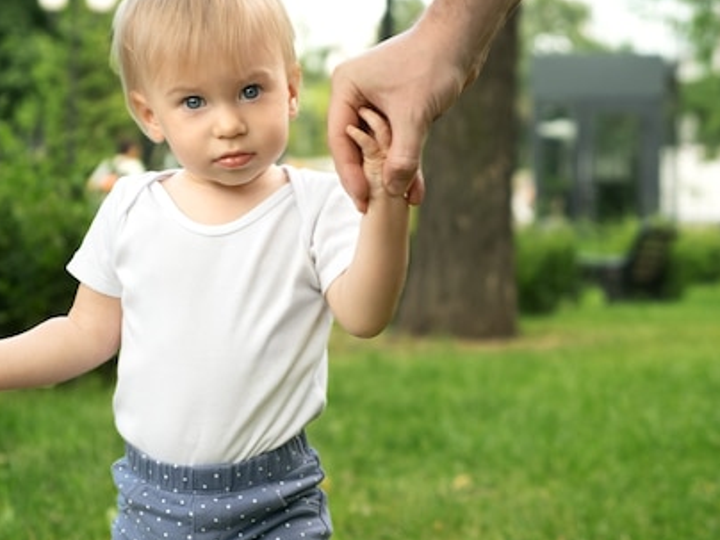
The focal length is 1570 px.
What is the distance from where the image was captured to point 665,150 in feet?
98.1

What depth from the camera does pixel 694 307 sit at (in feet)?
62.9

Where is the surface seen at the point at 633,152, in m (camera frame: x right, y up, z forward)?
(4.75, 2.05, 27.44)

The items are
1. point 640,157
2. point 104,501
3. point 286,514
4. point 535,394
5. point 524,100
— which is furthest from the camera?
point 524,100

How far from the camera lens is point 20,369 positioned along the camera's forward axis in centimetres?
265

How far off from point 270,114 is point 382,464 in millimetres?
4398

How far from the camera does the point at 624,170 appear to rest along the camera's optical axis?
27511 millimetres

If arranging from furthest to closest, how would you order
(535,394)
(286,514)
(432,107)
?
(535,394), (286,514), (432,107)

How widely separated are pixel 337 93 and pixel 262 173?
1.51 ft

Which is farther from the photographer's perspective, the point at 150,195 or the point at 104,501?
the point at 104,501

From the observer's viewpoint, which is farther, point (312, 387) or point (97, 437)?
point (97, 437)

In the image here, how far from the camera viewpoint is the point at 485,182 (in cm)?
1270

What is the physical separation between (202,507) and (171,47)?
2.39ft

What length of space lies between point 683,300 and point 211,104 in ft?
62.9

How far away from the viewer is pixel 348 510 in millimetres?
5589

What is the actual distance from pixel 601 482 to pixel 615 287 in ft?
47.5

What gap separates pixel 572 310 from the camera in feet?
58.5

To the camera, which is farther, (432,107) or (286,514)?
(286,514)

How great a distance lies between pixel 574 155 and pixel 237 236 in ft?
83.4

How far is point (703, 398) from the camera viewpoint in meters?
8.54

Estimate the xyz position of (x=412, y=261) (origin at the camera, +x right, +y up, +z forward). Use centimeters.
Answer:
(44, 8, 1327)

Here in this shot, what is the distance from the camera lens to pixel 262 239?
247 centimetres

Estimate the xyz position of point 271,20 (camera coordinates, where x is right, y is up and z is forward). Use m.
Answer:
(-0.14, 0.39, 2.43)
